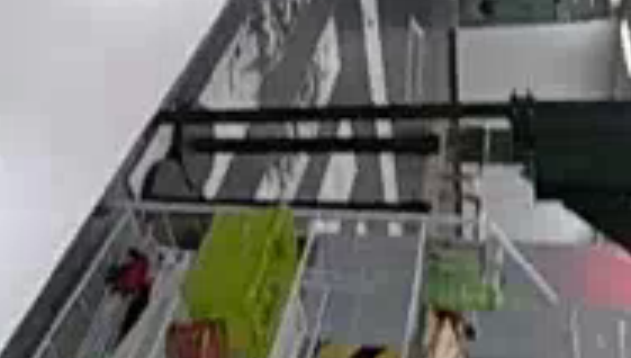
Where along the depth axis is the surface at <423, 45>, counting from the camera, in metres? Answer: Approximately 8.259 metres.
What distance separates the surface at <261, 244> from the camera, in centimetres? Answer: It's about 182.6 centimetres away.
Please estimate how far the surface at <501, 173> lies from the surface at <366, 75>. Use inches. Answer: 156.8 inches
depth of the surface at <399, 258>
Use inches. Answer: 102.2 inches, roughly.
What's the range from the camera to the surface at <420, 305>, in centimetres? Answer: Depth: 173.2 centimetres.
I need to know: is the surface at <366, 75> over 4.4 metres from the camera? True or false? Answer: True.
